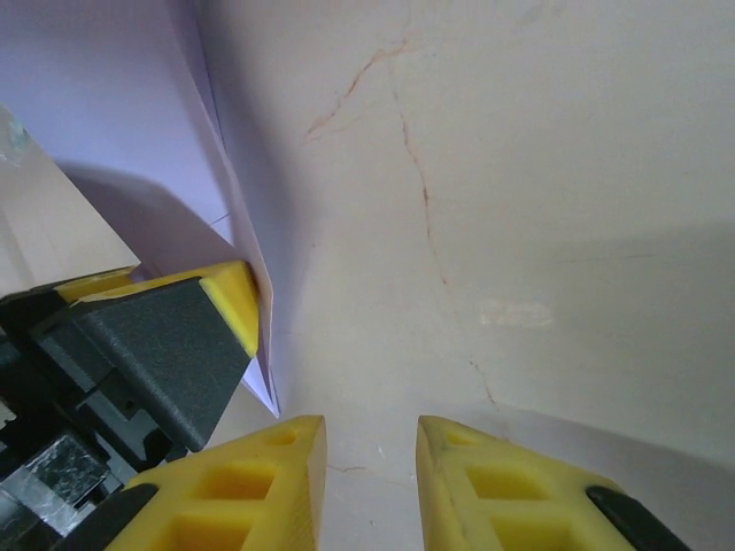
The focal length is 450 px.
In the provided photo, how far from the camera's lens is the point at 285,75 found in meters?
0.132

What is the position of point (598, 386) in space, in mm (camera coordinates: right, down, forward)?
(52, 25, 100)

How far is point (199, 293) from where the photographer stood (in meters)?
0.148

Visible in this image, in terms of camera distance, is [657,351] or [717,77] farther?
[657,351]

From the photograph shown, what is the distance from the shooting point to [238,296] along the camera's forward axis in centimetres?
16.4

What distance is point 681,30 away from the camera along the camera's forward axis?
0.069m

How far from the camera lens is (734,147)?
0.070 m

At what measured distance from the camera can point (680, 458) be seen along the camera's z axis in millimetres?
93

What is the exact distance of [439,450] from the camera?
0.075 metres

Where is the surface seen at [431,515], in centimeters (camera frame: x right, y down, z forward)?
(1.1, 4.1, 7.7)

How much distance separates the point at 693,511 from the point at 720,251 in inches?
2.31

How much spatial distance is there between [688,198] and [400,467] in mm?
130

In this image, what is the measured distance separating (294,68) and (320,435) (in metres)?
0.100

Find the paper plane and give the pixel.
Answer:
(116, 103)

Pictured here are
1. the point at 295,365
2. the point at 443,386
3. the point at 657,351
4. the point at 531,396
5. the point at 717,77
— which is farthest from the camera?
the point at 295,365

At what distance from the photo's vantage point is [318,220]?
0.480ft

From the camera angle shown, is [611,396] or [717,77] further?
[611,396]

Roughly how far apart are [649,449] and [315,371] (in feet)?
0.387
